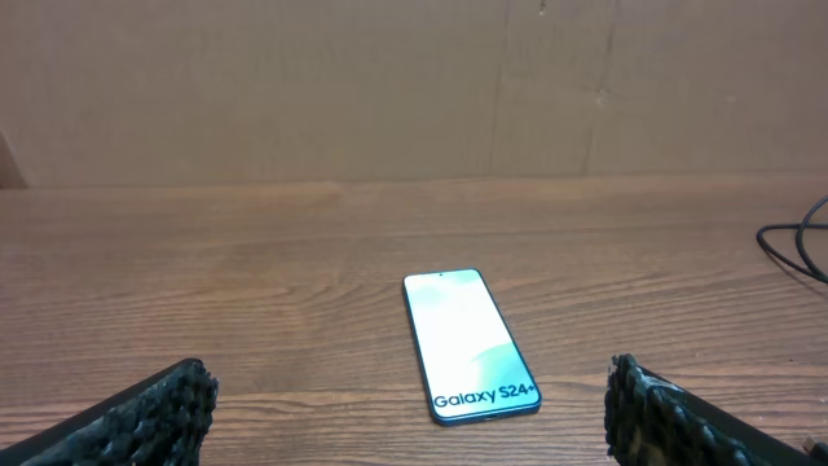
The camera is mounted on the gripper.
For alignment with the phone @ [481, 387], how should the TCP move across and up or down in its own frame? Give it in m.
right: 0.046 / down: 0.149
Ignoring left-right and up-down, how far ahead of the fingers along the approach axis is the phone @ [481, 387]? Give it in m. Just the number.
0.141
